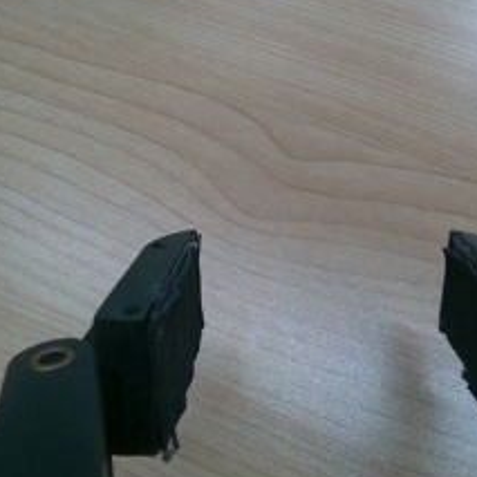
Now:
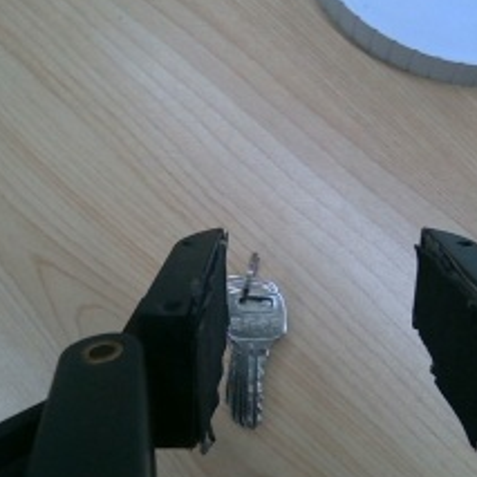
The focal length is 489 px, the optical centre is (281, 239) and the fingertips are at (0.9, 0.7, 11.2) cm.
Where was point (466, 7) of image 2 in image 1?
out of view
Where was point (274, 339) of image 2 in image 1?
out of view
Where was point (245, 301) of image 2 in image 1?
out of view
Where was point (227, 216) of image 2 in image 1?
out of view
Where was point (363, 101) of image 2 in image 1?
[47, 13]
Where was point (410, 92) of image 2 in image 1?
out of view
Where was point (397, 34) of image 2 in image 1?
out of view
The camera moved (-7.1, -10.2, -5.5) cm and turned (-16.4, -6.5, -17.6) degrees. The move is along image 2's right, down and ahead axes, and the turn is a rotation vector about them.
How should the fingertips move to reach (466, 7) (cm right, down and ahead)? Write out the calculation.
In image 1: out of view, so can't triangulate
Estimated depth ≈ 21.6 cm
Right of the camera = (x − centre x) × depth ÷ focal length = (466 − 281) × 21.6 ÷ 489 = 8.2 cm
Down from the camera = (y − centre y) × depth ÷ focal length = (7 − 239) × 21.6 ÷ 489 = -10.2 cm
From the fingertips = (right, down, depth) − fingertips = (8.2, -10.2, 21.6) − (0.9, 0.7, 11.2) = (7.3, -10.9, 10.4) cm
Between the fingers? no
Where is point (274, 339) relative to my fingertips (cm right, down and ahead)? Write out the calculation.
In image 1: out of view, so can't triangulate
Estimated depth ≈ 18.9 cm
Right of the camera = (x − centre x) × depth ÷ focal length = (274 − 281) × 18.9 ÷ 489 = -0.3 cm
Down from the camera = (y − centre y) × depth ÷ focal length = (339 − 239) × 18.9 ÷ 489 = 3.9 cm
From the fingertips = (right, down, depth) − fingertips = (-0.3, 3.9, 18.9) − (0.9, 0.7, 11.2) = (-1.2, 3.2, 7.7) cm
Between the fingers? no
